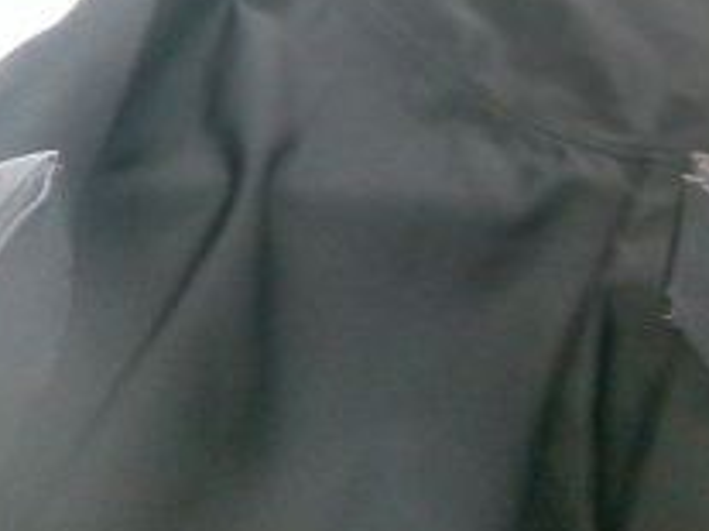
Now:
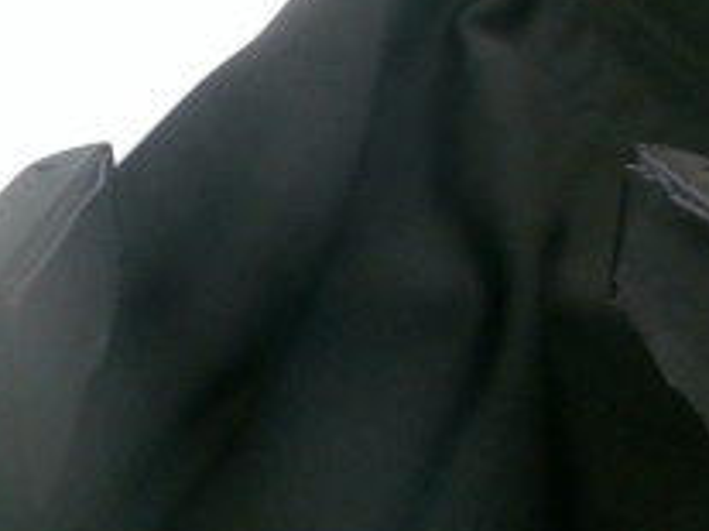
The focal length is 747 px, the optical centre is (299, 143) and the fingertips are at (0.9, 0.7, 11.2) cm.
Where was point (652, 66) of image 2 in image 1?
[381, 33]
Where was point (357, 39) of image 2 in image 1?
[155, 9]
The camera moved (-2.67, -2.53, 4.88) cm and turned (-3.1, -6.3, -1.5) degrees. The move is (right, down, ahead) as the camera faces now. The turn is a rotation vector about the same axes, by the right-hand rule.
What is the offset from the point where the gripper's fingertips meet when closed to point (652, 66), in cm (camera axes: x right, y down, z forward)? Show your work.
In image 1: (381, 33)
Lens distortion: small
With the camera's turn undone = (381, 33) rotated by (3.1, 6.3, 1.5) degrees = (470, -8)
Shift in x = 470 - 652 = -182 px
Pixels from centre = 470 - 299 = 171 px
Depth = (focal length * move right - pixels from centre * move ahead) / shift = (747 * (-2.67) - 171 * 4.88) / (-182) = (-1994.49 - 834.48) / (-182) = -2828.97 / (-182) = 15.5 cm
Right of the camera = (x - centre x) * depth / focal length = (652 - 299) * 15.5 / 747 = 7.3 cm
Down from the camera = (y - centre y) * depth / focal length = (66 - 143) * 15.5 / 747 = -1.6 cm
Offset = (right, down, depth) - fingertips = (7.3, -1.6, 15.5) - (0.9, 0.7, 11.2) = (6.4, -2.3, 4.3) cm
Would closing now pinch that exact spot? no
